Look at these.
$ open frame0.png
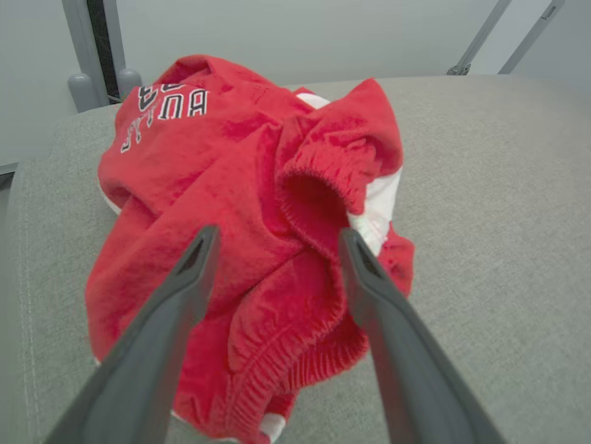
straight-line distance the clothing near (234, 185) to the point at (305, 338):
67 mm
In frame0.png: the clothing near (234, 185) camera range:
117 mm
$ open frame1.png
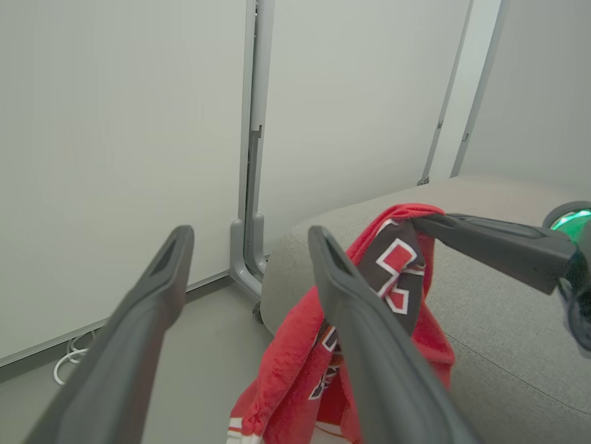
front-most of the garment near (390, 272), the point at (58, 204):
The garment near (390, 272)
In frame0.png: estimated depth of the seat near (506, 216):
298 mm
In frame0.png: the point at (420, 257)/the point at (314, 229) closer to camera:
The point at (314, 229)
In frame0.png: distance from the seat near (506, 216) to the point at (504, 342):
136 mm
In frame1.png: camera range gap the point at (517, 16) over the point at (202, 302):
303 mm
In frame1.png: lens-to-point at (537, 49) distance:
1167 mm
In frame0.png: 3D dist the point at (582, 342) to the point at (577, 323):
15 mm
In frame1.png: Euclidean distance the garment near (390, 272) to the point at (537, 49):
1474 mm
